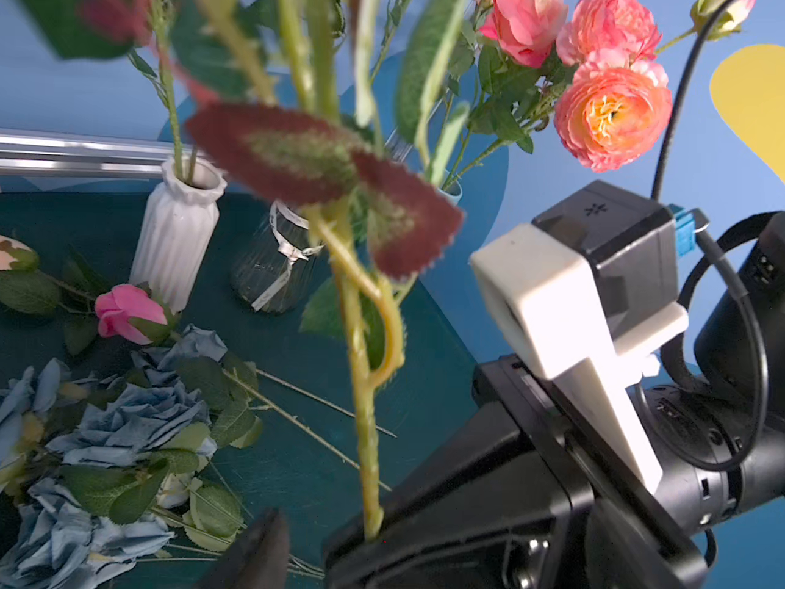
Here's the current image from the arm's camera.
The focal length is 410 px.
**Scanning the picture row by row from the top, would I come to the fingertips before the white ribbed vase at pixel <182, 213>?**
No.

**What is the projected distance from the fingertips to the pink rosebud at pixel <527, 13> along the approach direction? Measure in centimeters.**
That'd be 34cm.

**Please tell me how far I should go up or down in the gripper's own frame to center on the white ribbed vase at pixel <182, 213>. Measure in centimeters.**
Go 3cm down.

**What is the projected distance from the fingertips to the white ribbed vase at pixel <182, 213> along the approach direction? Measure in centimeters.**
That'd be 28cm.

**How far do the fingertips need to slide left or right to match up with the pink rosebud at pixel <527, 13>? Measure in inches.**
About 3in right.

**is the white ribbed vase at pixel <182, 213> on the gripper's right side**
No

